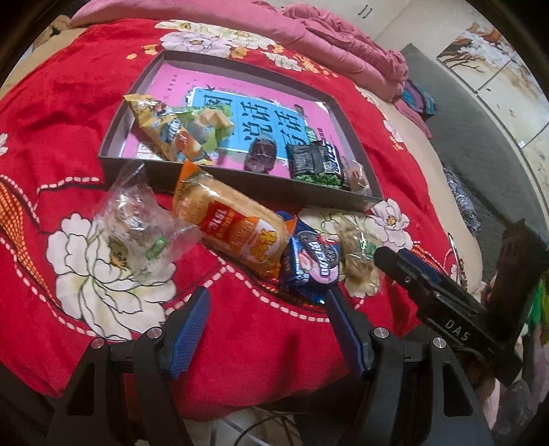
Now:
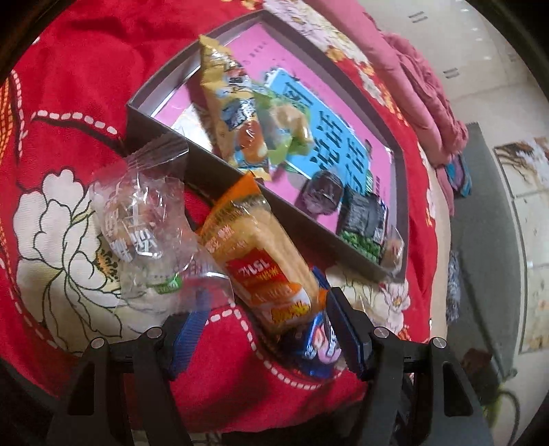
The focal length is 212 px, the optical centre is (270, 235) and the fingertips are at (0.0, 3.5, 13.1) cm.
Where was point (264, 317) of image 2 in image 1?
[249, 260]
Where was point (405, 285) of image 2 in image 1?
[392, 204]
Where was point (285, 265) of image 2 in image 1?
[238, 206]
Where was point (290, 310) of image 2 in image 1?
[261, 241]
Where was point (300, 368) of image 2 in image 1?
[307, 300]
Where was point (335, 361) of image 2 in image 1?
[335, 280]
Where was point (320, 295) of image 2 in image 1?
[288, 225]
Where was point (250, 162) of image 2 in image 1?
[191, 157]
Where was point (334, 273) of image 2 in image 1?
[308, 214]
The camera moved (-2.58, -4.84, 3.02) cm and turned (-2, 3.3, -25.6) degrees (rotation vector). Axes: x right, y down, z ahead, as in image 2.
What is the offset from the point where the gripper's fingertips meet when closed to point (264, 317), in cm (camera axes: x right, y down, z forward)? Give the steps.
Same point in image 1: (249, 260)
Lens distortion: small
Without the rotation = (249, 260) rotated by (2, -3.3, 25.6) degrees = (230, 239)
Disparity in y = 239 − 317 = -78 px
Pixels from centre = 239 − 235 = 4 px
Depth = (focal length × move down − pixels from centre × move ahead) / disparity = (212 × (-4.84) − 4 × 3.02) / (-78) = (-1026.08 − 12.08) / (-78) = -1038.16 / (-78) = 13.3 cm
Right of the camera ≈ -0.4 cm
Down from the camera ≈ 5.4 cm
Offset = (right, down, depth) − fingertips = (-0.4, 5.4, 13.3) − (0.0, 3.5, 13.1) = (-0.4, 1.9, 0.2) cm
Between the fingers? no
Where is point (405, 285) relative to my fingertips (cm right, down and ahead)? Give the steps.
Same point in image 1: (392, 204)
Lens distortion: too large to triangulate
Depth by eye ≈ 26.4 cm
Right of the camera ≈ 20.1 cm
Down from the camera ≈ 7.5 cm
Offset = (right, down, depth) − fingertips = (20.1, 7.5, 26.4) − (0.0, 3.5, 13.1) = (20.1, 4.0, 13.3) cm
Between the fingers? no
